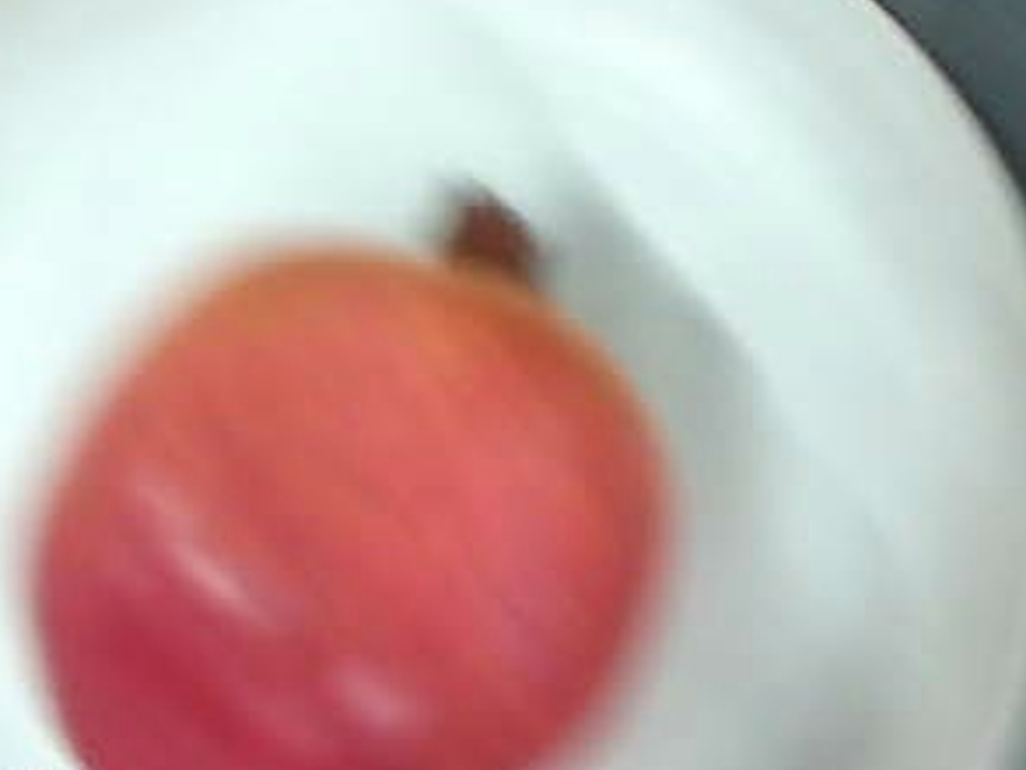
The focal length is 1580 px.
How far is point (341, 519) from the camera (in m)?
0.170
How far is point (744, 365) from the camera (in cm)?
23.8
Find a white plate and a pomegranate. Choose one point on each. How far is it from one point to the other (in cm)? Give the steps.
White plate: at (246, 29), depth ≈ 24.5 cm
Pomegranate: at (348, 554), depth ≈ 16.9 cm
Gap in the image plane ≈ 8.1 cm
Depth gap = 24.5 - 16.9 = 7.6 cm
Straight-line distance = sqrt(gap in the image plane^2 + depth gap^2) = sqrt(8.1^2 + 7.6^2) = 11.1 cm
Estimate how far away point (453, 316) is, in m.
0.178
